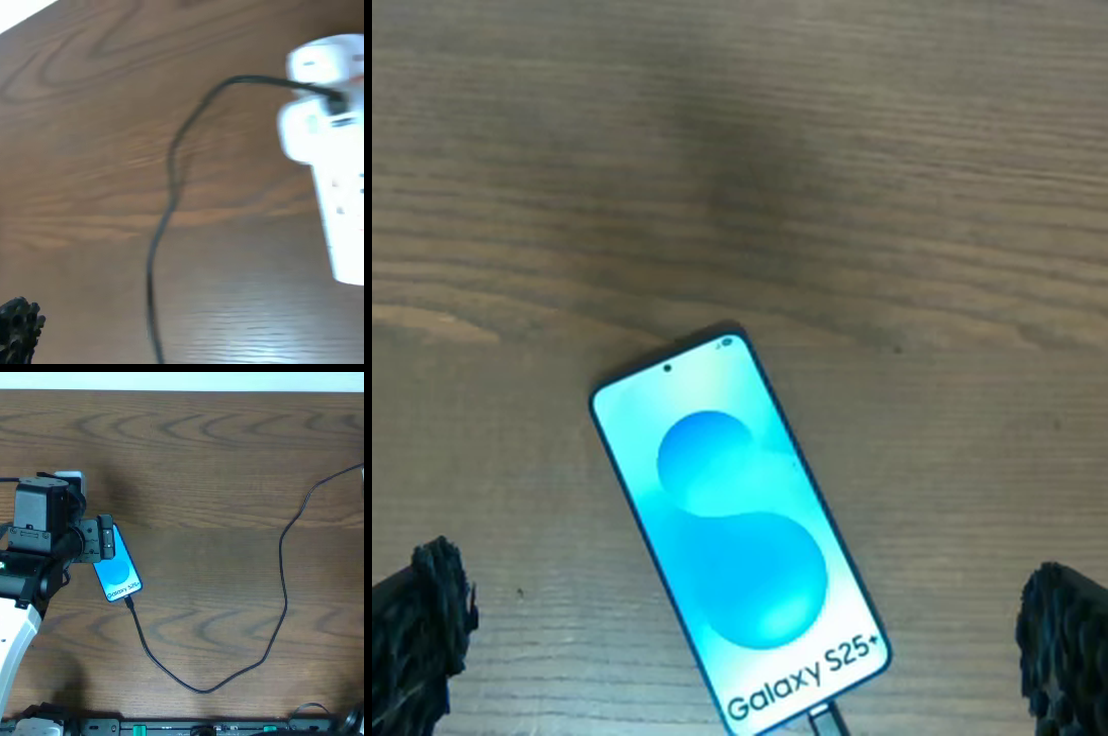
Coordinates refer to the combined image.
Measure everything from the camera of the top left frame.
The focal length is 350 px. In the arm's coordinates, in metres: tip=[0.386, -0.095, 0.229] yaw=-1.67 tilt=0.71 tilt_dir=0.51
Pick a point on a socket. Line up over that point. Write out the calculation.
Socket: at (355, 149)
Where the gripper would land: (312, 262)
Error right in the image ≈ 0.041 m
Error up in the image ≈ 0.092 m
Image right, in the arm's axes = (cos(yaw), sin(yaw)) = (cos(-1.67), sin(-1.67)) = (-0.099, -0.995)
Image up, in the arm's axes = (-sin(yaw), cos(yaw)) = (0.995, -0.099)
Move = error right × image right + error up × image up = 0.041 × (-0.099, -0.995) + 0.092 × (0.995, -0.099) = (0.087, -0.050) m
Goal = tip + move = (0.386, -0.095) + (0.087, -0.050) = (0.473, -0.145) m
Distance to move = √(0.087² + (-0.050)²) = 0.100 m
Lined up already (within 0.02 m)? 0.100 ≥ 0.02, so no
